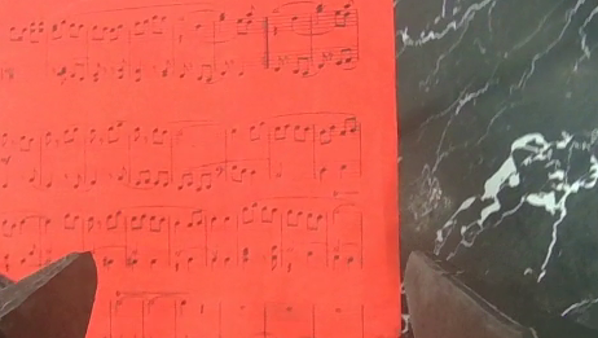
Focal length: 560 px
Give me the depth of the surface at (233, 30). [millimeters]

236 millimeters

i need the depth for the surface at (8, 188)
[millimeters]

243 millimeters

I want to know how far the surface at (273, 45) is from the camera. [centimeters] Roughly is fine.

23 centimeters

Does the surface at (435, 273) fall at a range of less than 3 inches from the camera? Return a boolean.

false

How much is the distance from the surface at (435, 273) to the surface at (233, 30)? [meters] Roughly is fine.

0.15 meters

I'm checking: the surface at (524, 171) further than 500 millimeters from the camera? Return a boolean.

false

